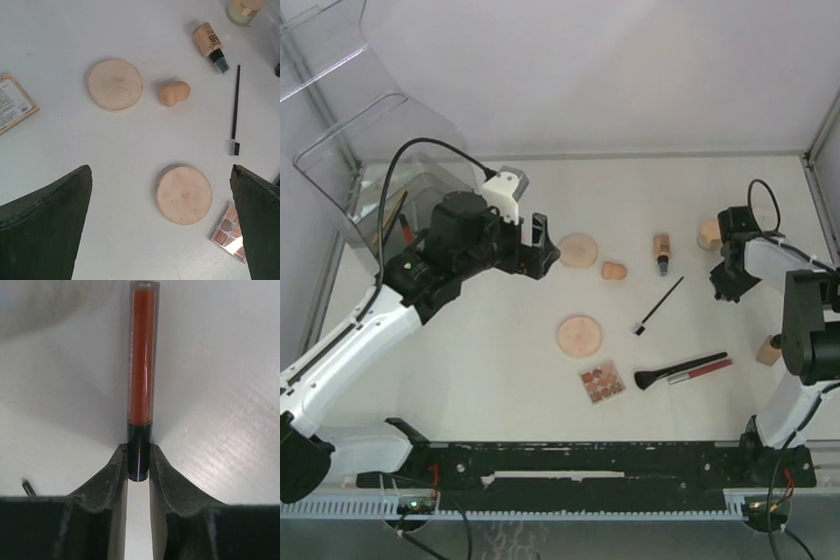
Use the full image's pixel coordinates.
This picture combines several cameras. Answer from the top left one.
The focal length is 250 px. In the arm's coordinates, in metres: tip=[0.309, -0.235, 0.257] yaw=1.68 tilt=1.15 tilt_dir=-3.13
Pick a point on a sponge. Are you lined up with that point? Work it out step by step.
Sponge: at (174, 93)
Going straight down, the gripper lands at: (129, 192)
Gap right in the image ≈ 0.066 m
Gap up in the image ≈ 0.152 m
Image right, in the arm's axes = (cos(yaw), sin(yaw)) = (cos(1.68), sin(1.68)) = (-0.109, 0.994)
Image up, in the arm's axes = (-sin(yaw), cos(yaw)) = (-0.994, -0.109)
Move = gap right × image right + gap up × image up = 0.066 × (-0.109, 0.994) + 0.152 × (-0.994, -0.109) = (-0.158, 0.049) m
Goal = tip + move = (0.309, -0.235) + (-0.158, 0.049) = (0.151, -0.186) m
Distance to move = √((-0.158)² + 0.049²) = 0.165 m
Lined up (within 0.02 m)? 0.165 ≥ 0.02, so no
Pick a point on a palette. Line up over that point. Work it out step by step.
Palette: at (230, 230)
Going straight down, the gripper lands at: (129, 192)
Gap right in the image ≈ 0.161 m
Gap up in the image ≈ -0.060 m
Image right, in the arm's axes = (cos(yaw), sin(yaw)) = (cos(1.68), sin(1.68)) = (-0.109, 0.994)
Image up, in the arm's axes = (-sin(yaw), cos(yaw)) = (-0.994, -0.109)
Move = gap right × image right + gap up × image up = 0.161 × (-0.109, 0.994) + (-0.060) × (-0.994, -0.109) = (0.042, 0.167) m
Goal = tip + move = (0.309, -0.235) + (0.042, 0.167) = (0.351, -0.068) m
Distance to move = √(0.042² + 0.167²) = 0.172 m
Lined up to begin with (within 0.02 m)? 0.172 ≥ 0.02, so no
